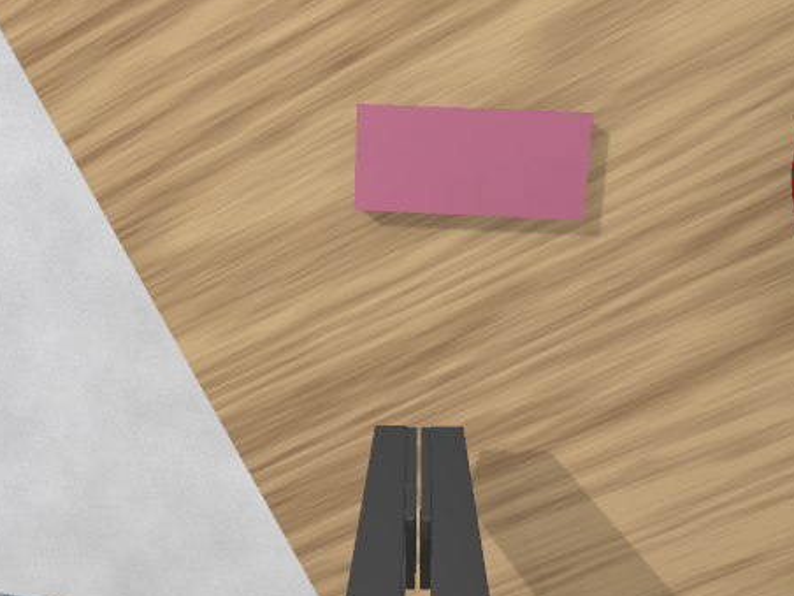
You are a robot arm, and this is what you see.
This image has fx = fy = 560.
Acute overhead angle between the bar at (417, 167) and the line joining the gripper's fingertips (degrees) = 2 deg
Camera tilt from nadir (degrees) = 13 deg
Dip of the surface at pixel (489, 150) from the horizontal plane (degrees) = 0 deg
